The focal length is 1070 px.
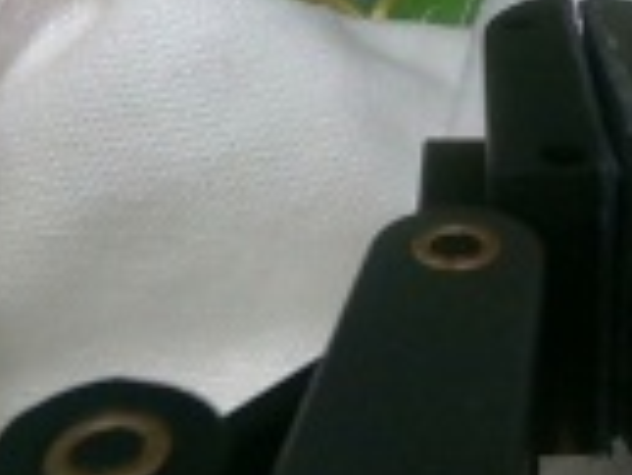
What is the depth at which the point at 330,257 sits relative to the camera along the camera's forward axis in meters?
0.120

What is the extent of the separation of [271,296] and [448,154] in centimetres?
3.5

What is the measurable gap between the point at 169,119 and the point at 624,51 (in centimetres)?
5.0

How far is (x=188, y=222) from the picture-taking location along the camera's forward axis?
0.118 metres

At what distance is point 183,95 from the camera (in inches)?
4.66

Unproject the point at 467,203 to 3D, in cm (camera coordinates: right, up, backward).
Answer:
(1.3, 0.3, -8.9)

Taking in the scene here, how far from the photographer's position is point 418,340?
6.9 cm

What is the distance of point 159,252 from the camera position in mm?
119

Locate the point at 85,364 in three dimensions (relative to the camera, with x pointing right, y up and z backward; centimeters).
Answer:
(-2.4, -1.3, -12.2)

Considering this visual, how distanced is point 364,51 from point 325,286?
2.6cm

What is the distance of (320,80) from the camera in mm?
122

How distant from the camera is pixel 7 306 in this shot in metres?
0.119

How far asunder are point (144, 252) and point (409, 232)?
0.046m

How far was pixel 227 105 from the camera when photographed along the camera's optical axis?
11.9 centimetres

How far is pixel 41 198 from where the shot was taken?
11.7cm

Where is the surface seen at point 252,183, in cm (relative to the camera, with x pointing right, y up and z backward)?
(-0.6, 0.6, -11.8)
